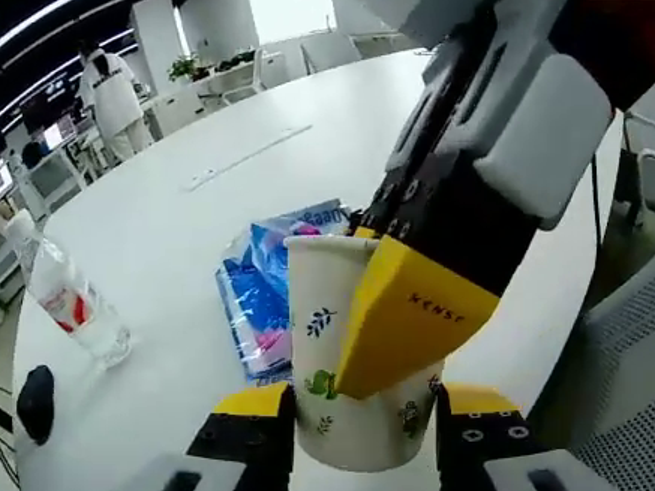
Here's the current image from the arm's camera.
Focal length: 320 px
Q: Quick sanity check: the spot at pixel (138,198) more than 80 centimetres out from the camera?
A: No.
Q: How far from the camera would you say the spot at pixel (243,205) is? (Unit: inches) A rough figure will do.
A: 17 inches.
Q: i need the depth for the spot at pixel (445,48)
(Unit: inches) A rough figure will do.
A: 4 inches.
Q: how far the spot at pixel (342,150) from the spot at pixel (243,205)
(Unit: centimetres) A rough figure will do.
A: 19 centimetres.
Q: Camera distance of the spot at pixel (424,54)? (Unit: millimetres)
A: 1293 millimetres.
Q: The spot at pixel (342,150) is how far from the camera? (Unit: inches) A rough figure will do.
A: 20 inches.
